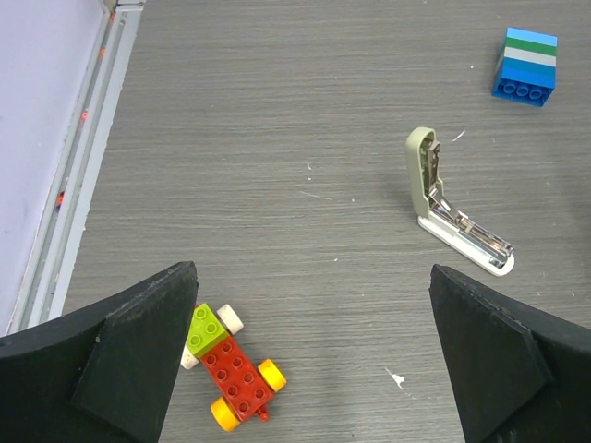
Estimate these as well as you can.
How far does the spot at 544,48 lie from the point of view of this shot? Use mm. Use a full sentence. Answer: The camera sees the spot at 544,48 at a depth of 482mm.
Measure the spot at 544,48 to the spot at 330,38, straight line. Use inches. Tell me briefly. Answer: Straight-line distance, the spot at 544,48 to the spot at 330,38: 10.9in.
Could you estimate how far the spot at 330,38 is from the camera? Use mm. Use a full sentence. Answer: Looking through the camera, the spot at 330,38 is about 552mm away.
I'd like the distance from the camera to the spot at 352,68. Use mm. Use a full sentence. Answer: Along the camera's viewing axis, the spot at 352,68 is 525mm out.
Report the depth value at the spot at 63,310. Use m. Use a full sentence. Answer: From the lens, the spot at 63,310 is about 0.403m away.
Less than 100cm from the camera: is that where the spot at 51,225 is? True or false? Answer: true
